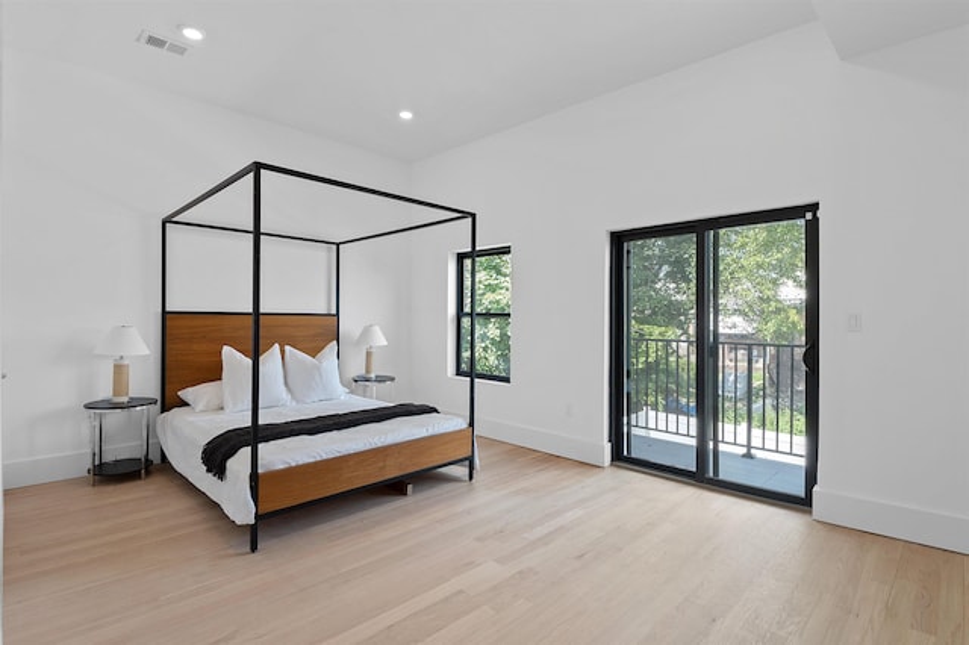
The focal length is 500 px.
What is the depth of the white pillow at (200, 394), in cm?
380.0
